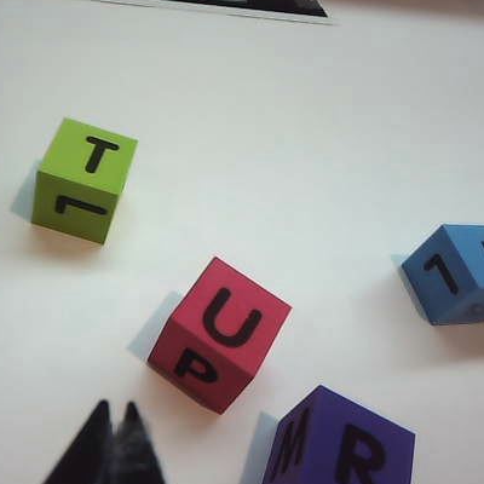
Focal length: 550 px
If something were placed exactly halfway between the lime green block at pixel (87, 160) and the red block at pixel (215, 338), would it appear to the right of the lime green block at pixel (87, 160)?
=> yes
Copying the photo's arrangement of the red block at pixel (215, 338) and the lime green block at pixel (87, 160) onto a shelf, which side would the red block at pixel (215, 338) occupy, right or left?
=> right
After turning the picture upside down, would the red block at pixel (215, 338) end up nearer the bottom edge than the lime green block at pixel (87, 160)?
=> no
